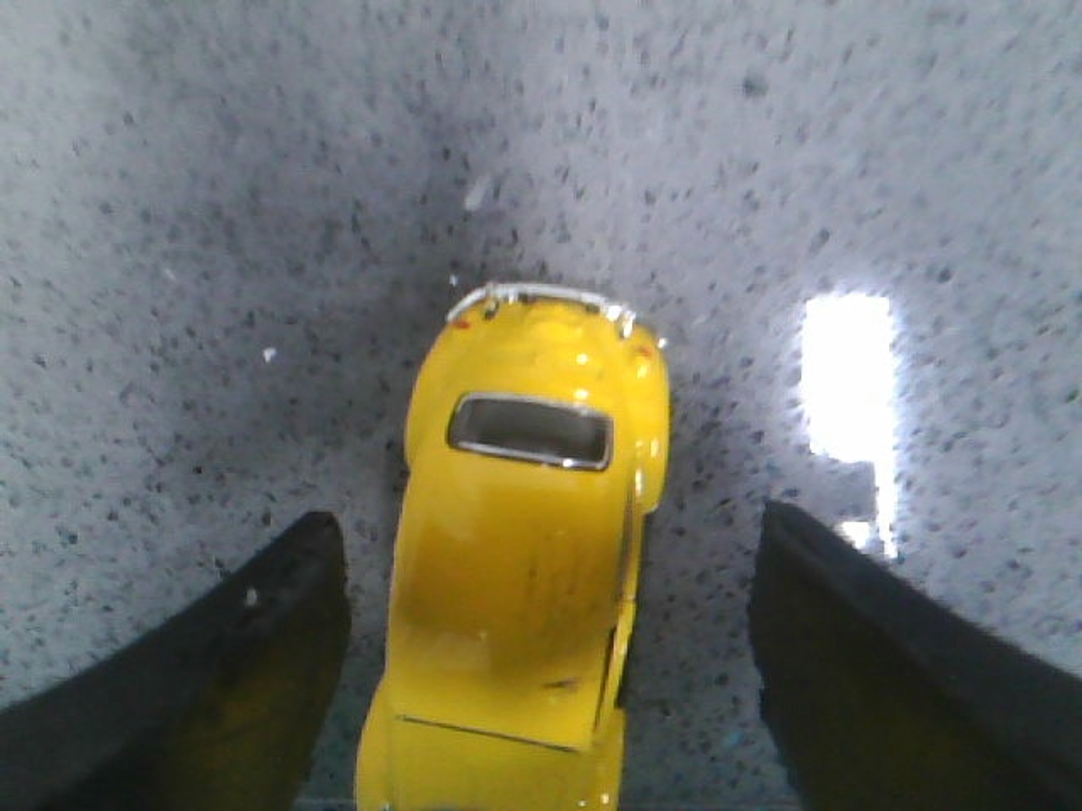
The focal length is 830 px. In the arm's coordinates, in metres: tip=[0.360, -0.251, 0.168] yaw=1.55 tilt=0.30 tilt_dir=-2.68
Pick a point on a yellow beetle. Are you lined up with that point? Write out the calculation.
Yellow beetle: at (538, 406)
Where the gripper would land: (543, 595)
Offset right in the picture ~ -0.003 m
Offset up in the picture ~ 0.027 m
Picture right, in the arm's axes = (cos(yaw), sin(yaw)) = (cos(1.55), sin(1.55)) = (0.021, 1.000)
Picture up, in the arm's axes = (-sin(yaw), cos(yaw)) = (-1.000, 0.021)
Move = offset right * picture right + offset up * picture up = -0.003 * (0.021, 1.000) + 0.027 * (-1.000, 0.021) = (-0.027, -0.002) m
Target = tip + move = (0.360, -0.251) + (-0.027, -0.002) = (0.333, -0.253) m
Length of the move = sqrt((-0.027)**2 + (-0.002)**2) = 0.027 m
Lined up (within 0.02 m)? 0.027 >= 0.02, so no
